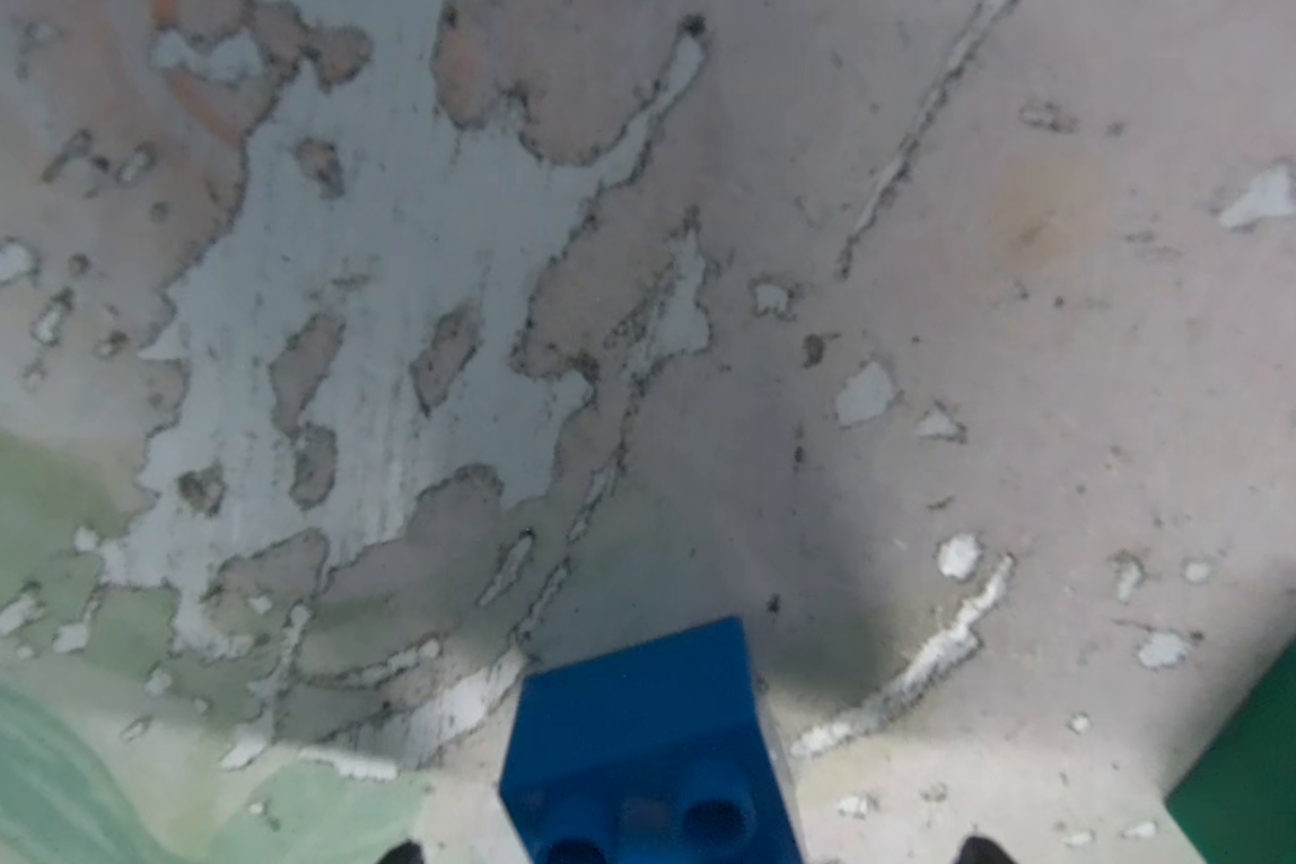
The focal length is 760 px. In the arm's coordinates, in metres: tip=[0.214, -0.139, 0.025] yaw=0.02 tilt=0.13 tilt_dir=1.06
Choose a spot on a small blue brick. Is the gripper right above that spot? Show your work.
Small blue brick: at (650, 787)
Where the gripper would land: (690, 852)
Gap right in the picture ≈ -0.005 m
Gap up in the picture ≈ 0.013 m
Picture right, in the arm's axes = (cos(yaw), sin(yaw)) = (cos(0.02), sin(0.02)) = (1.000, 0.020)
Picture up, in the arm's axes = (-sin(yaw), cos(yaw)) = (-0.020, 1.000)
Move = gap right × picture right + gap up × picture up = -0.005 × (1.000, 0.020) + 0.013 × (-0.020, 1.000) = (-0.005, 0.013) m
New position = tip + move = (0.214, -0.139) + (-0.005, 0.013) = (0.209, -0.126) m
Length of the move = √((-0.005)² + 0.013²) = 0.014 m
Lined up (within 0.02 m)? 0.014 < 0.02, so yes
